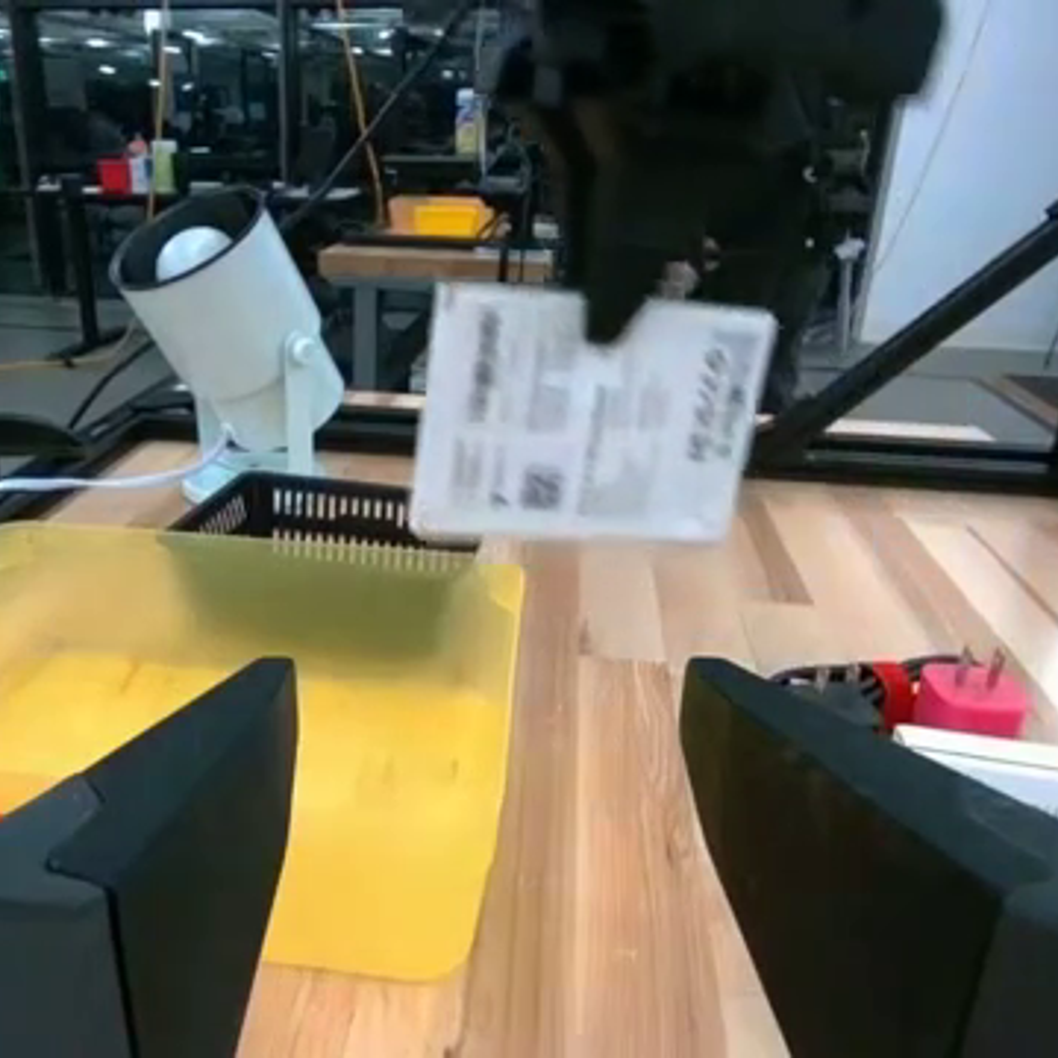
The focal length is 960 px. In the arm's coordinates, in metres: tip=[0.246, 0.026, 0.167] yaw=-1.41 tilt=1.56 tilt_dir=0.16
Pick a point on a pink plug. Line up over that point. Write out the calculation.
Pink plug: at (974, 703)
Going straight down, the gripper lands: below the picture
Gap right in the picture ≈ 0.219 m
Gap up in the picture ≈ 0.238 m
Picture right, in the arm's axes = (cos(yaw), sin(yaw)) = (cos(-1.41), sin(-1.41)) = (0.160, -0.987)
Picture up, in the arm's axes = (-sin(yaw), cos(yaw)) = (0.987, 0.160)
Move = gap right × picture right + gap up × picture up = 0.219 × (0.160, -0.987) + 0.238 × (0.987, 0.160) = (0.270, -0.178) m
Target = tip + move = (0.246, 0.026) + (0.270, -0.178) = (0.516, -0.152) m
Length of the move = √(0.270² + (-0.178)²) = 0.323 m
Lined up to begin with (within 0.02 m)? 0.323 ≥ 0.02, so no
